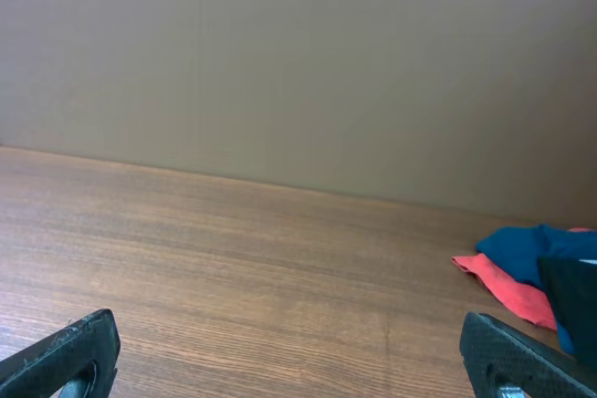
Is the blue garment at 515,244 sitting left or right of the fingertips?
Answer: Right
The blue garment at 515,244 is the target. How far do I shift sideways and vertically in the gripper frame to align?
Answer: Right by 10.7 inches, down by 6.6 inches
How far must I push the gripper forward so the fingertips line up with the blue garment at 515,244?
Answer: Approximately 12.3 inches
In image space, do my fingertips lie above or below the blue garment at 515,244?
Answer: Below
